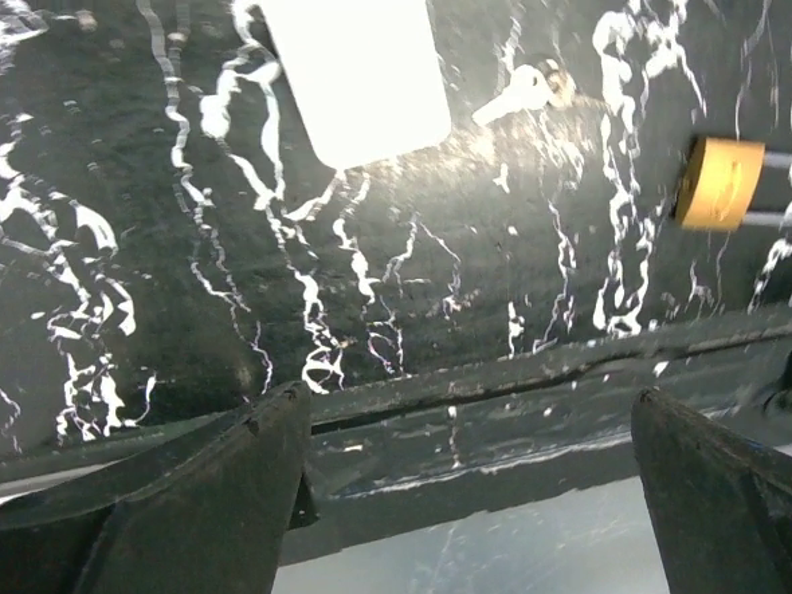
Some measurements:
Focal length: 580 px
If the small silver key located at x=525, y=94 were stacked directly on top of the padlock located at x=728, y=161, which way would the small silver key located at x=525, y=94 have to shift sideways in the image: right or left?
Right
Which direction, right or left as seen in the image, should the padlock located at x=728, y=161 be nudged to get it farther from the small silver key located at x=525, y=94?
Right
